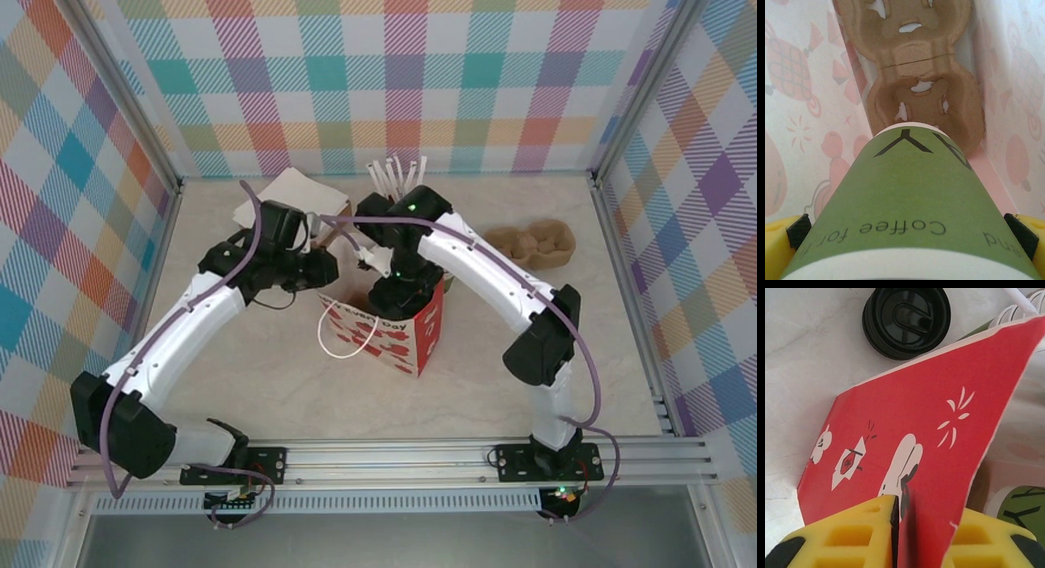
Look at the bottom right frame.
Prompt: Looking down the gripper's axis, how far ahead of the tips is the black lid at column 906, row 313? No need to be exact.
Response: About 25 cm.

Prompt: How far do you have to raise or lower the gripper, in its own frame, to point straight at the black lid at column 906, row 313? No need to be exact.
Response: 4 cm up.

